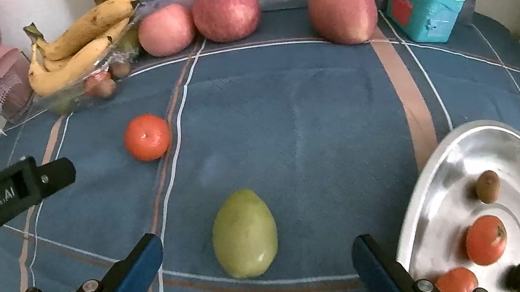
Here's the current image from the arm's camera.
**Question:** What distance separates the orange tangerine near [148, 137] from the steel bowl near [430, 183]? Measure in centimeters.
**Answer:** 19.8

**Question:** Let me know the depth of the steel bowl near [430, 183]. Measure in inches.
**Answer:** 4.4

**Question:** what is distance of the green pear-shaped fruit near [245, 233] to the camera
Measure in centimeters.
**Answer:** 12.1

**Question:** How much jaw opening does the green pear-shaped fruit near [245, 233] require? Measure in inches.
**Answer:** 1.4

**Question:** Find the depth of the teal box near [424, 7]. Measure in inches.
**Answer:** 6.1

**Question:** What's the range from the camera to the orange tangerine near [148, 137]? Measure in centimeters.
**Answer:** 17.0

